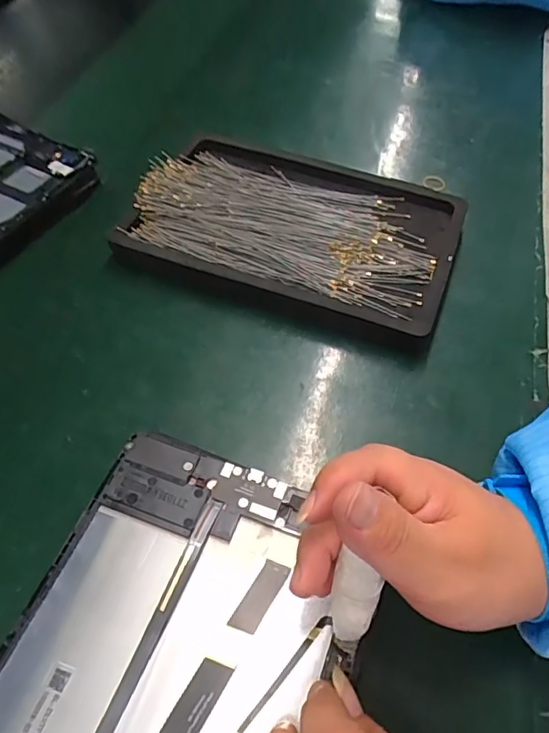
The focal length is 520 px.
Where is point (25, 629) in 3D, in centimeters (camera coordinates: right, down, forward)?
(-11.3, 11.9, 24.1)

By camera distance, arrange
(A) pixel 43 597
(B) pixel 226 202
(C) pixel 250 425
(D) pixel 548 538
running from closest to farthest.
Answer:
(D) pixel 548 538, (A) pixel 43 597, (C) pixel 250 425, (B) pixel 226 202

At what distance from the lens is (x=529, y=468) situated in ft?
0.727

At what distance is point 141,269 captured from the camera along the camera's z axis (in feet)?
1.307

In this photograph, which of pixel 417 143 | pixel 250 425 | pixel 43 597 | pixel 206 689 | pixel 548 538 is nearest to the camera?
pixel 548 538

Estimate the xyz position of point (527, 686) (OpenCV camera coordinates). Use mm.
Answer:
(121, 153, 241)

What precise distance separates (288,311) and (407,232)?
12.3cm

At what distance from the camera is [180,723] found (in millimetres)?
218

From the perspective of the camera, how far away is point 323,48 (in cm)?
123.2

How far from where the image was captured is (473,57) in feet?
2.028

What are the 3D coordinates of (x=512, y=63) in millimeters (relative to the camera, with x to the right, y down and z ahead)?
(278, -353, 596)

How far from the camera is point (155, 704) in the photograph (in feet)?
0.728

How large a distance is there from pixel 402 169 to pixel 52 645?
0.453 m

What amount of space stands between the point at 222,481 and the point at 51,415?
0.127m

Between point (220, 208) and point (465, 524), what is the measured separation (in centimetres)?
31.0

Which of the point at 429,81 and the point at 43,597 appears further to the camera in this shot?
the point at 429,81

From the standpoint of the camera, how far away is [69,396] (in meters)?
0.338

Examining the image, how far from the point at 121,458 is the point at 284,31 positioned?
4.770 ft

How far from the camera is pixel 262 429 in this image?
1.059 feet

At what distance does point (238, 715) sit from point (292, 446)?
141 millimetres

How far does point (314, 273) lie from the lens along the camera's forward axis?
1.234 ft

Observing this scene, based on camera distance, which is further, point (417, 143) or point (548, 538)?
point (417, 143)
